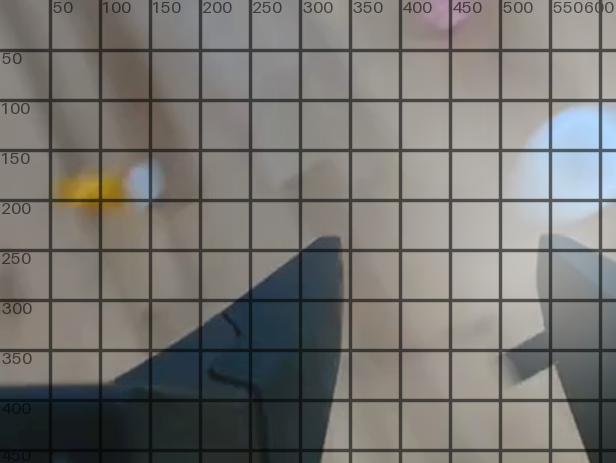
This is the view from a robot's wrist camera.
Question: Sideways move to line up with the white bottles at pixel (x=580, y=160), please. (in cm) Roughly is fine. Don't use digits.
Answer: right four centimetres

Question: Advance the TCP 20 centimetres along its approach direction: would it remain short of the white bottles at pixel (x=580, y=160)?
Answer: no

